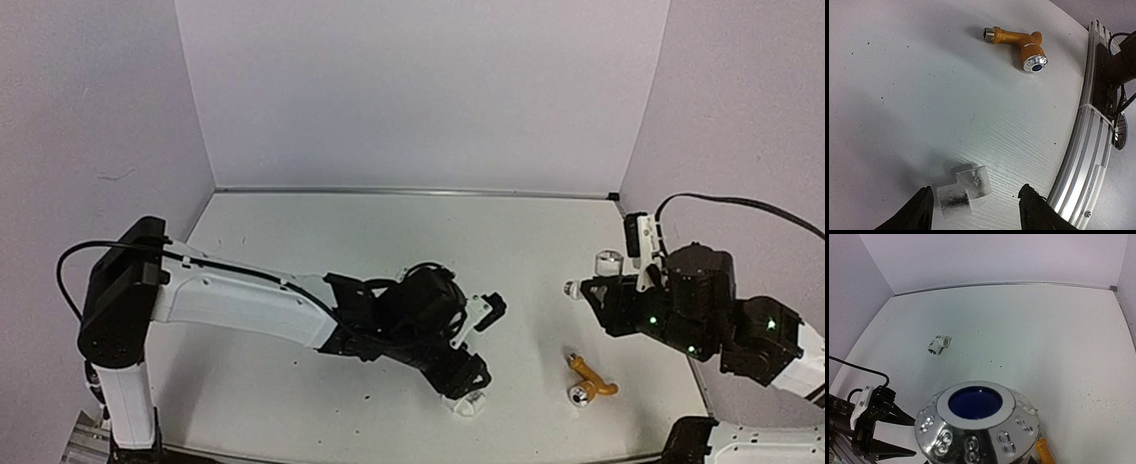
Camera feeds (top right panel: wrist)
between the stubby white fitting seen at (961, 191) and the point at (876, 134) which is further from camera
The point at (876, 134)
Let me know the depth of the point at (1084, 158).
Roughly 21.3 cm
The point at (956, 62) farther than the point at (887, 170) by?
Roughly 5.7 cm
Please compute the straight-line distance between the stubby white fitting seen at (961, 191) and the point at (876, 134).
Roughly 12.0 cm
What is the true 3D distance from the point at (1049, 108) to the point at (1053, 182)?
Roughly 11.2 cm
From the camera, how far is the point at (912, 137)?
Roughly 18.0 cm
